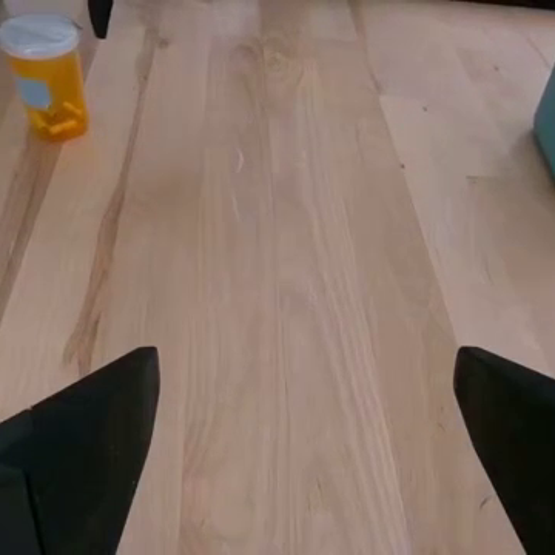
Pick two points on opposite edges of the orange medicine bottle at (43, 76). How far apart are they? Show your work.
True size ~ 3.9 cm
Endpoints: (15, 80), (80, 73)
Apparent size = sqrt((80 - 15)**2 + (80 - 73)**2) = 65 px
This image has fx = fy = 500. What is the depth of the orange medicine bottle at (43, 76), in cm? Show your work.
Distance from the camera = focal length * true size / apparent size = 500 * 3.9 / 65 = 30.0 cm
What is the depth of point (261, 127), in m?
0.37
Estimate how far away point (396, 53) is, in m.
0.46
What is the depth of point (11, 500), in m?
0.06
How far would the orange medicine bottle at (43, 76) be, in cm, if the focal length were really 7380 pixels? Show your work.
Distance from the camera = focal length * true size / apparent size = 7380 * 3.9 / 65 = 442.8 cm
